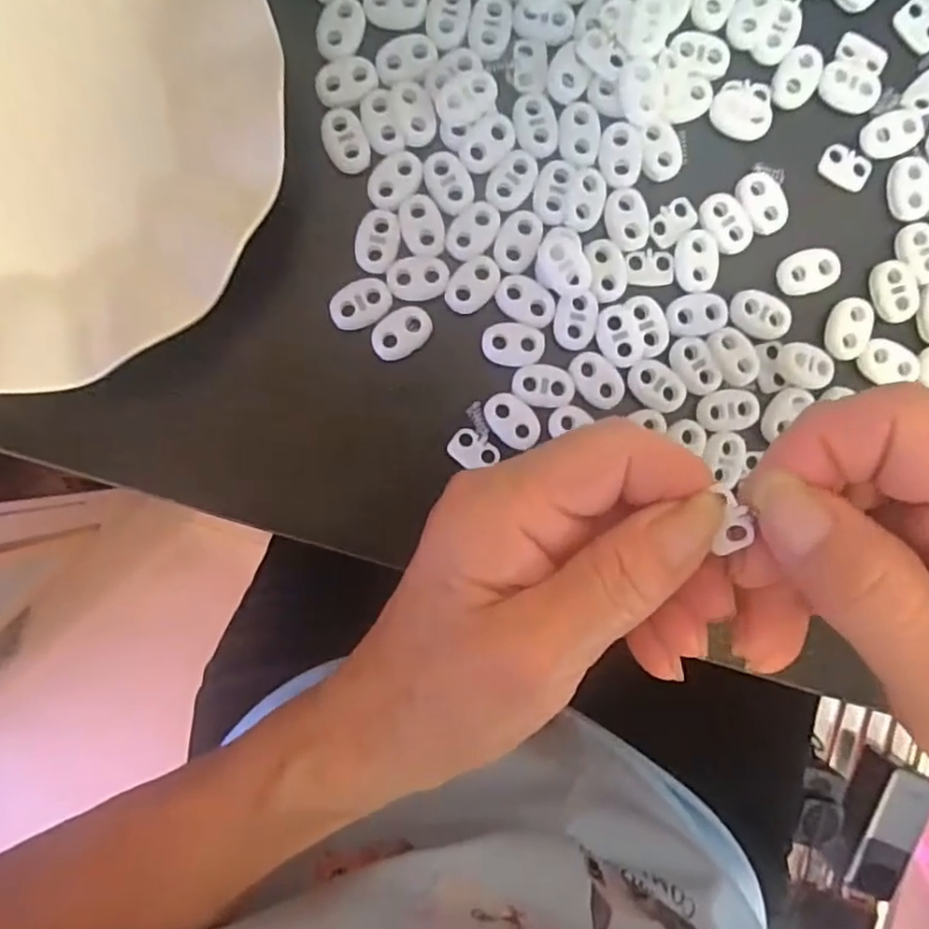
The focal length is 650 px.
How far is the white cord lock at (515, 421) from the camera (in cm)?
23.7
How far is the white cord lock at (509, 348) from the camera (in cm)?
23.7
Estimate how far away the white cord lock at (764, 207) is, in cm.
23.9
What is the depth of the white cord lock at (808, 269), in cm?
24.0
